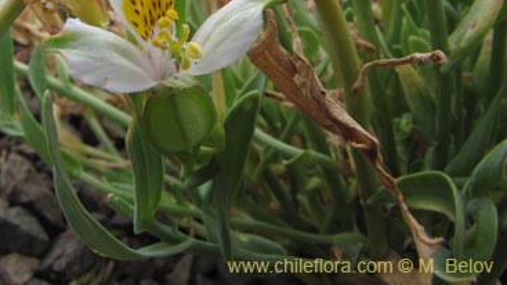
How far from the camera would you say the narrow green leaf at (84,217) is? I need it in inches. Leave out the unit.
7.4
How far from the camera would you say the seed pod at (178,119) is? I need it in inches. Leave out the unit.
6.9
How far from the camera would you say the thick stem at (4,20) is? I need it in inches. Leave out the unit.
6.4
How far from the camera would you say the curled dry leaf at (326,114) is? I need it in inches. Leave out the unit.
7.1
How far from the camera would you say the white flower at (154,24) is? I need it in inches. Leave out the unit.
7.1
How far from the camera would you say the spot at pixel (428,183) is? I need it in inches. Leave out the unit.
7.8
